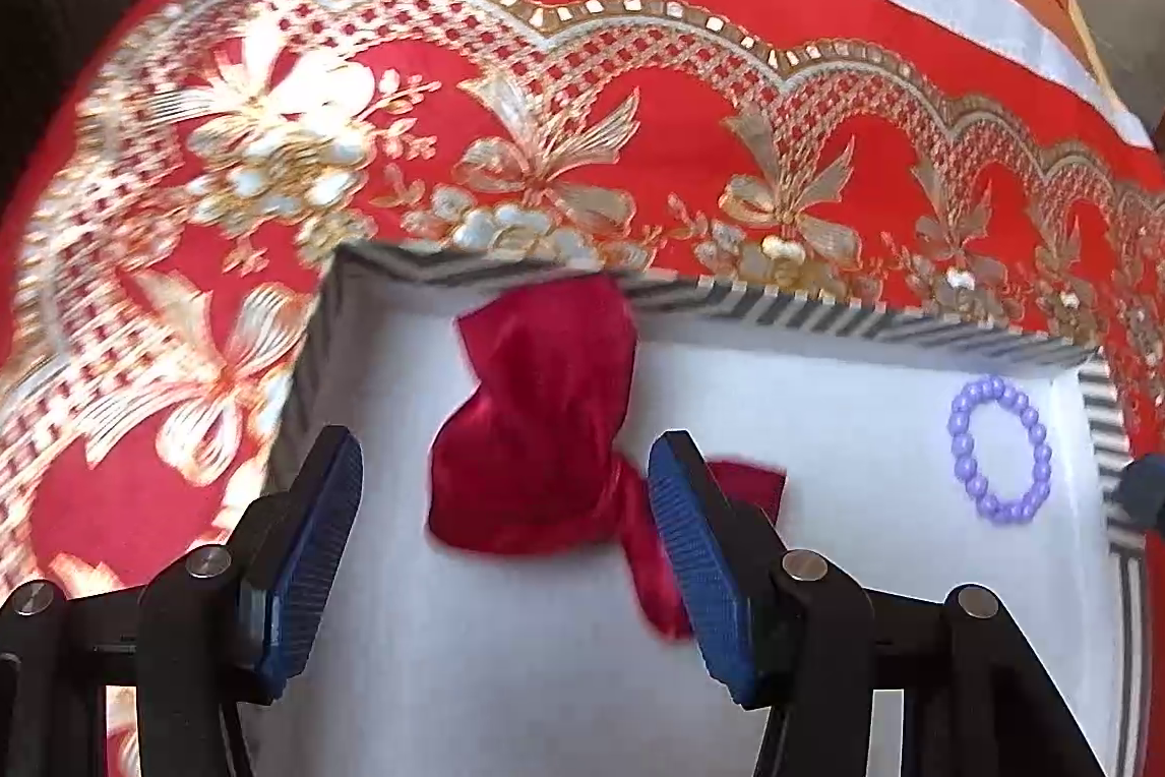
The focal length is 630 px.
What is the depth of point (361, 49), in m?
0.24
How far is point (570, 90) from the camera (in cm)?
23.9
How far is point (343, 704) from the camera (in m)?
0.14
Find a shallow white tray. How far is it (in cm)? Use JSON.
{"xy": [490, 761], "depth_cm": 13.3}
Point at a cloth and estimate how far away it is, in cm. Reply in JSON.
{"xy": [530, 476], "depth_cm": 16.0}
